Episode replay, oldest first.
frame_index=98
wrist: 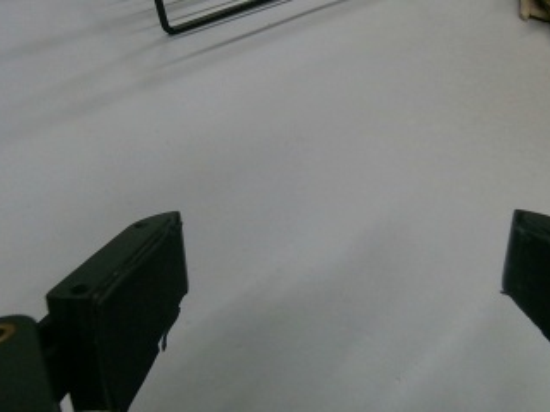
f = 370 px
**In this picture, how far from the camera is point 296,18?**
245 mm

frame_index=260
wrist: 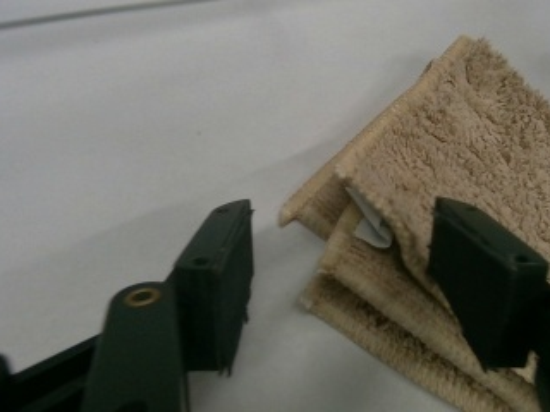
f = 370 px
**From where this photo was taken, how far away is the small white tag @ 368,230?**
98 mm

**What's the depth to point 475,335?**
74 mm

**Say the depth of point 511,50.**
207 mm

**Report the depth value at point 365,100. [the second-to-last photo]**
200 mm

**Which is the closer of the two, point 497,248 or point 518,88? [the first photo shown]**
Point 497,248

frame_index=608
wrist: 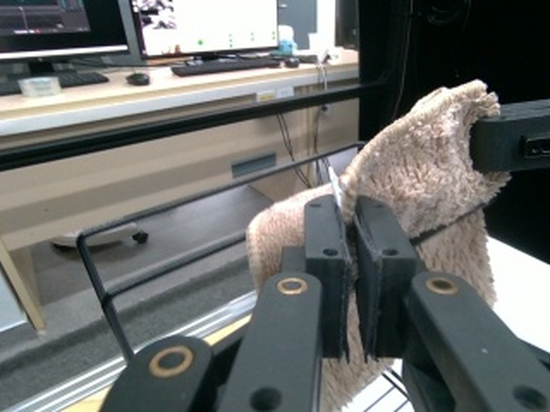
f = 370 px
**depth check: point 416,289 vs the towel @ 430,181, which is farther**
The towel @ 430,181

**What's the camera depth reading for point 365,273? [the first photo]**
142 mm

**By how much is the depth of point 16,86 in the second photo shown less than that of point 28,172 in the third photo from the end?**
39 mm

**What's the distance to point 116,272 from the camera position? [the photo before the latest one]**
111 mm

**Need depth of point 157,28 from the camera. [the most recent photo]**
1503 mm

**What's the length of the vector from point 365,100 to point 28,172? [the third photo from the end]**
164 mm

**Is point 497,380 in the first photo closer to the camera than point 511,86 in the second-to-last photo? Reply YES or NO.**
YES

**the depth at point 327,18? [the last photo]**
2338 mm

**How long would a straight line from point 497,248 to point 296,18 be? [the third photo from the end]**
189 mm

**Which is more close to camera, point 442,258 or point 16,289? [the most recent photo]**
Point 442,258

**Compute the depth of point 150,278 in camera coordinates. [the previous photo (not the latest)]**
112 mm

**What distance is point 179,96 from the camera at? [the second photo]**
143 mm

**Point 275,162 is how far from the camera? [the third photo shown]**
1644 mm

